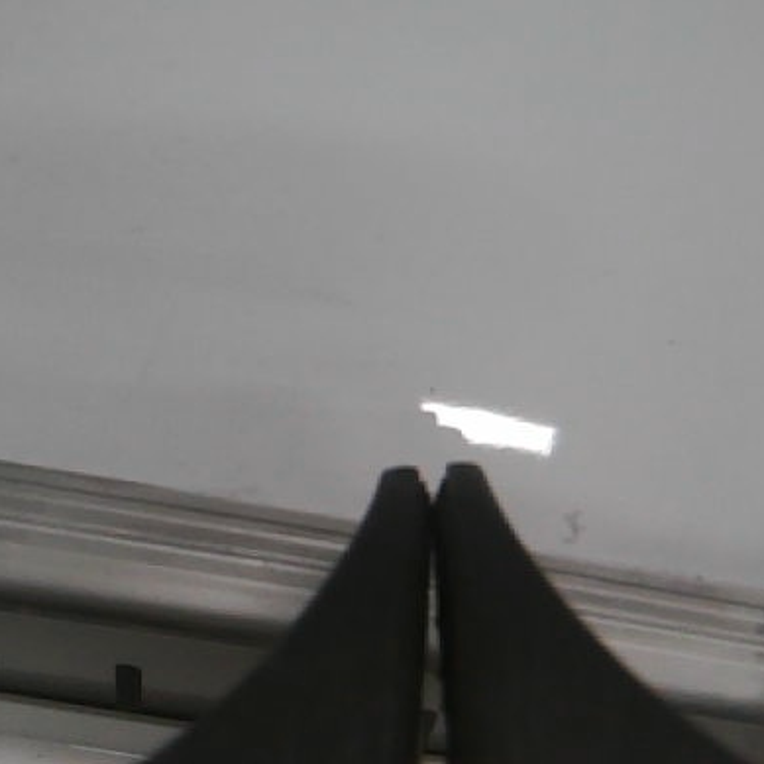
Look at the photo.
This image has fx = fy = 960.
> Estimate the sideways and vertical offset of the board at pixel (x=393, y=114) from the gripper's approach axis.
0.007 m left, 0.039 m up.
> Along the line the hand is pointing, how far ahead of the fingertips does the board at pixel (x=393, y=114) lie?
Approximately 0.063 m.
